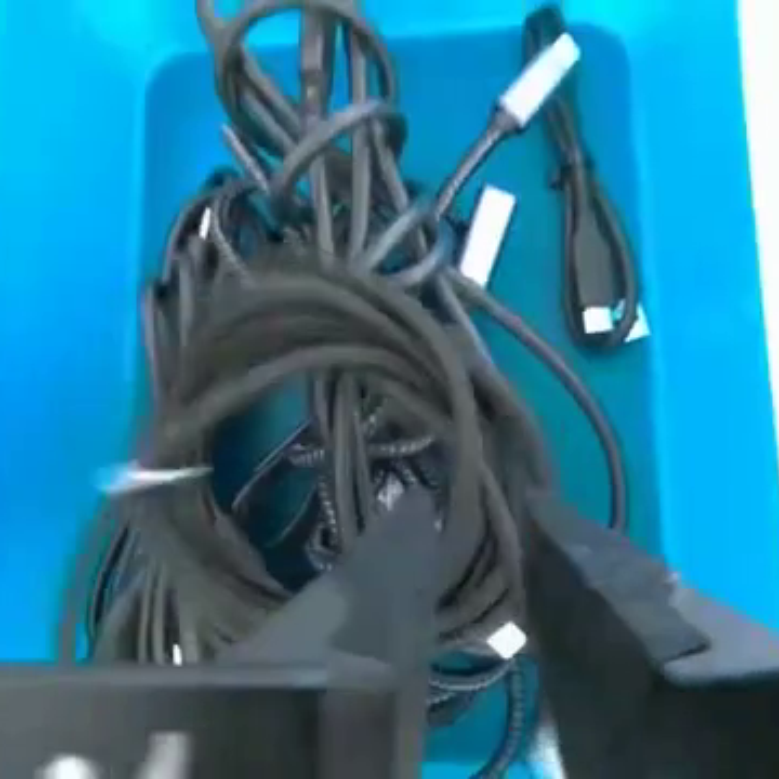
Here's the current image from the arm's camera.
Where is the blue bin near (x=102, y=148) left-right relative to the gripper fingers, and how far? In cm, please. That's 11 cm left.
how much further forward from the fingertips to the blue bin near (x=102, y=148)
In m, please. About 0.14 m along the axis.
